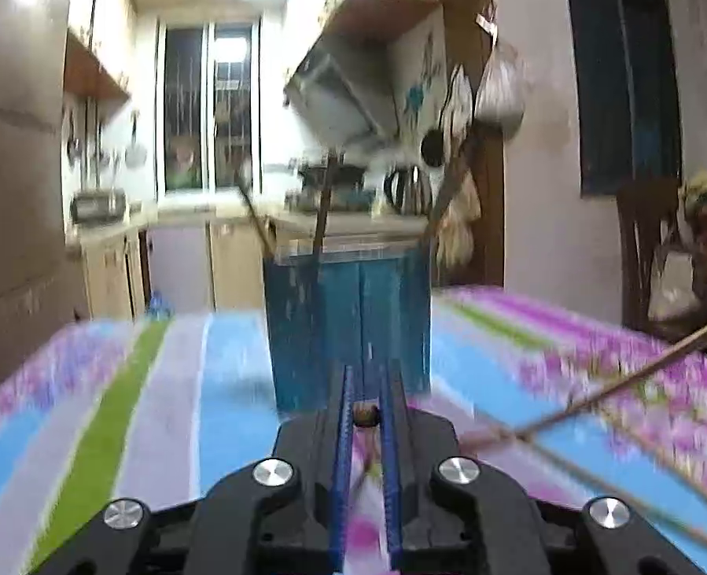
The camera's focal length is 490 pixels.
closer: the point at x=587, y=444 or the point at x=399, y=439 - The point at x=399, y=439
the point at x=363, y=73 camera depth - 219.4 cm
the point at x=460, y=484 depth from viewpoint - 7.6 cm
camera range to the point at x=130, y=171 - 311.8 cm
the point at x=460, y=484–the point at x=13, y=287 distance - 99.1 cm
deeper of the point at x=13, y=287 and the point at x=513, y=545 - The point at x=13, y=287
